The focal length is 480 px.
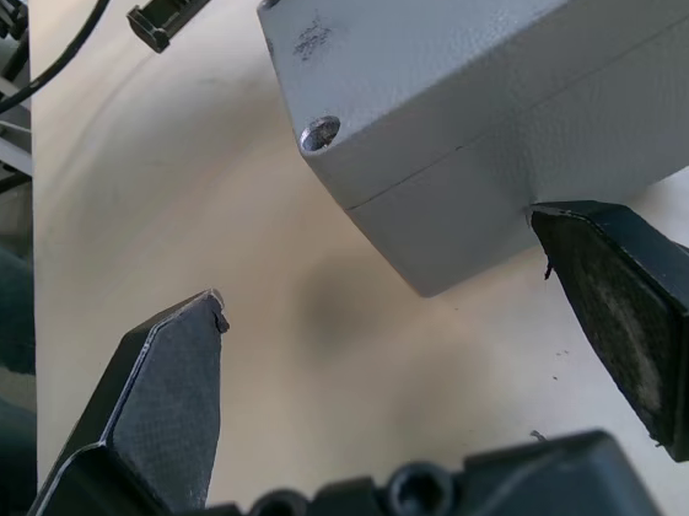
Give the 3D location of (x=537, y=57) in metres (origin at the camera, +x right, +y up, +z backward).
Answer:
(0.032, 0.033, -0.079)

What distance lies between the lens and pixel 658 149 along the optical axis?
0.347 feet

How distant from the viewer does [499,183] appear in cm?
9.9

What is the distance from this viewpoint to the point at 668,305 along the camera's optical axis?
0.062m

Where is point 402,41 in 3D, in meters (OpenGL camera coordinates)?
(0.010, 0.039, -0.086)

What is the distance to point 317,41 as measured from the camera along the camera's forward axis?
9.9 cm

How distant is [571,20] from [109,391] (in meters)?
0.092

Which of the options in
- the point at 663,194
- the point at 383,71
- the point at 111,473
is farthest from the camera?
the point at 663,194

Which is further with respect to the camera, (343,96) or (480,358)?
(480,358)

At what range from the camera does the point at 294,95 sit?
0.092 meters

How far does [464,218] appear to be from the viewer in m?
0.105

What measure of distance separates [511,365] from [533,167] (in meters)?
0.052

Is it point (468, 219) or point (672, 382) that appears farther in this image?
point (468, 219)

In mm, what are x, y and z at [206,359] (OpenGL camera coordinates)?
(-27, -19, -93)

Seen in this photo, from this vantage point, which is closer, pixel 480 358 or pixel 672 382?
pixel 672 382

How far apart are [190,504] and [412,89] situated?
0.248 ft

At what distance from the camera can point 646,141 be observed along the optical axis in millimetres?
103

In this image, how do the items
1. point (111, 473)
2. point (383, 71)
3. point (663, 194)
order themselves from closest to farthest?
point (111, 473) < point (383, 71) < point (663, 194)

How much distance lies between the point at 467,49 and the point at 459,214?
0.035 m

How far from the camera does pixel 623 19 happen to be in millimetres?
79

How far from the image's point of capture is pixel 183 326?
8.8 centimetres

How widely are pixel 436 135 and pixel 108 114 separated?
258 mm
